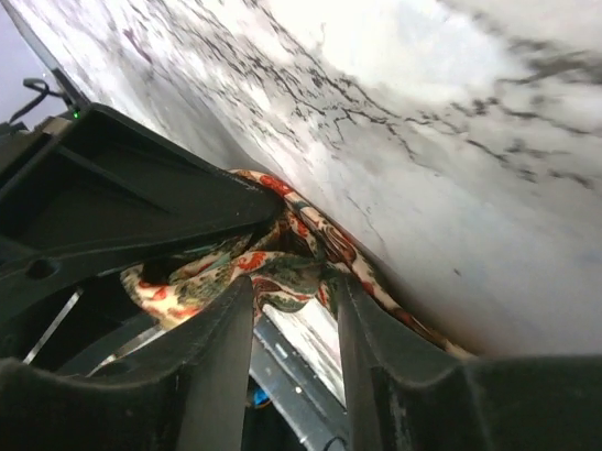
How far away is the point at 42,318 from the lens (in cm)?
15.3

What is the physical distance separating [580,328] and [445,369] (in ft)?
0.100

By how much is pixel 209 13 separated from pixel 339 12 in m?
0.060

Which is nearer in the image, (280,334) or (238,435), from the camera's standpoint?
(238,435)

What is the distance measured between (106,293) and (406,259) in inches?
4.52

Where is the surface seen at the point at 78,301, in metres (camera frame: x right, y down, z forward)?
(-0.082, 0.028, 0.161)

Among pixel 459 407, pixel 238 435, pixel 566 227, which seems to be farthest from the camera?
pixel 238 435

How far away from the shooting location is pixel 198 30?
141mm

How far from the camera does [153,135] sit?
0.172 meters

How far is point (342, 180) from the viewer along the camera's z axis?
121 millimetres

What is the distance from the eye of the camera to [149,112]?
0.272 m

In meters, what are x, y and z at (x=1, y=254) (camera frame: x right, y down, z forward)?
(-0.096, 0.009, 0.139)

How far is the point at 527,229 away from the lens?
7.6 cm

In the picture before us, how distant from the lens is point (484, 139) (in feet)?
0.236

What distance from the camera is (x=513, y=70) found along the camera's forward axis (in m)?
0.061

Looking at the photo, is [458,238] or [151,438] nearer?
[151,438]

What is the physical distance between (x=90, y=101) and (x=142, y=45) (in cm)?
34.7

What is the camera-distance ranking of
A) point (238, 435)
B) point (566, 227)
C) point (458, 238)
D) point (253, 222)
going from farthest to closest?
point (253, 222)
point (238, 435)
point (458, 238)
point (566, 227)

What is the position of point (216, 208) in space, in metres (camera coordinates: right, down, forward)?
(-0.031, -0.006, 0.161)

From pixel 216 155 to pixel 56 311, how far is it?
95mm

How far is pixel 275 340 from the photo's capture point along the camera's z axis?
406 millimetres

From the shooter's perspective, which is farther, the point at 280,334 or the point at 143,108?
the point at 280,334

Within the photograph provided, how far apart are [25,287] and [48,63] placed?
62.6 cm
